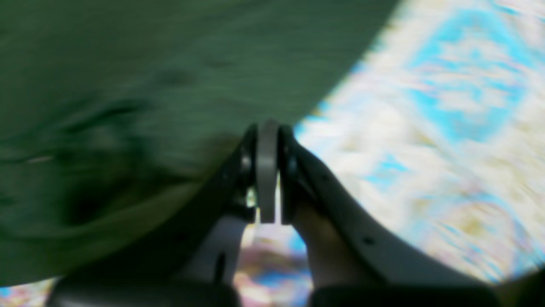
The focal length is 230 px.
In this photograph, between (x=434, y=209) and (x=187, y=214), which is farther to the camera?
(x=434, y=209)

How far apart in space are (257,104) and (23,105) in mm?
159

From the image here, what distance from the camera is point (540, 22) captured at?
0.16m

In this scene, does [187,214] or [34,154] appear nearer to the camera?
[187,214]

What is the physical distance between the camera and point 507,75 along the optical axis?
16.3cm

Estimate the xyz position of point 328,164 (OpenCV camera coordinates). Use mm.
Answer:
(39, 7, 162)

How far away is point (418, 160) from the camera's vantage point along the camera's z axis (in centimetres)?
16.4

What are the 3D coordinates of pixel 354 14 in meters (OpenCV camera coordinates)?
(0.057, -0.096, 0.160)

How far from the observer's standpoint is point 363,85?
0.16 m

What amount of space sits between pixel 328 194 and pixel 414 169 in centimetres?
12.5

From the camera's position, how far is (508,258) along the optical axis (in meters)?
0.17

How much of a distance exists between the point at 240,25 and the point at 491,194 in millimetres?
213

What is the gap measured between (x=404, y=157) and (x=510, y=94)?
0.09 m

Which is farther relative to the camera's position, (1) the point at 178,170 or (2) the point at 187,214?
(1) the point at 178,170

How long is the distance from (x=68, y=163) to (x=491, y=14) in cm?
31.2

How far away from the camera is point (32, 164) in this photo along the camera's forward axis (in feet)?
0.51

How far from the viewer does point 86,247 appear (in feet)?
0.50

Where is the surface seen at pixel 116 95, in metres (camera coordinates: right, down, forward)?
(-0.106, -0.039, 0.157)

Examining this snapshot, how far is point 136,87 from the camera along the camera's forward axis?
0.16m

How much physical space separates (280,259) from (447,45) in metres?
0.19

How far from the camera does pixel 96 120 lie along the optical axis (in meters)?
0.16
